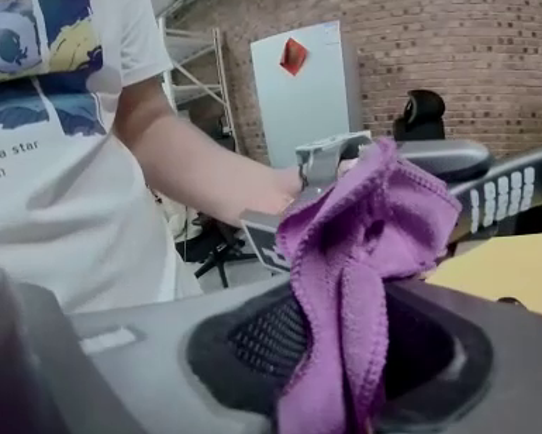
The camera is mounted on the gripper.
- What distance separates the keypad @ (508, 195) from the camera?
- 8.0 cm
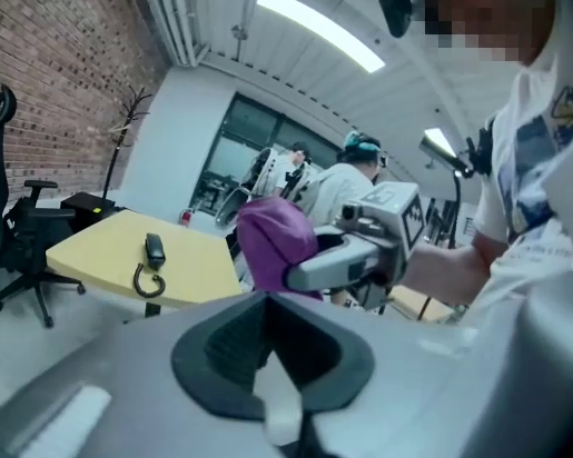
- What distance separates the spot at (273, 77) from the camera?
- 194.2 cm
